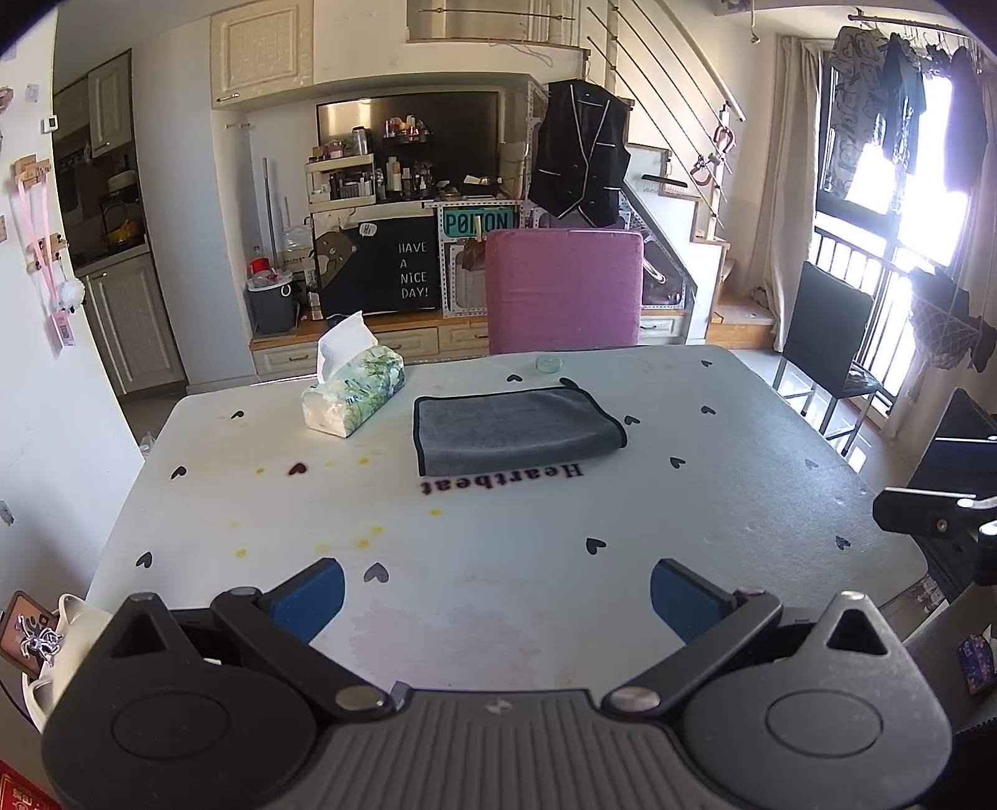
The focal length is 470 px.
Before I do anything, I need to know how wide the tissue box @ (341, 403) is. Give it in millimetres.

Around 92 millimetres

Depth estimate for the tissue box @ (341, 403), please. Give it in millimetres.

Around 665 millimetres

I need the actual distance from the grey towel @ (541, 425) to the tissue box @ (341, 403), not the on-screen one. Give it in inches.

Around 12.1 inches

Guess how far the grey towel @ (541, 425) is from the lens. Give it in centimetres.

Around 71.6 centimetres

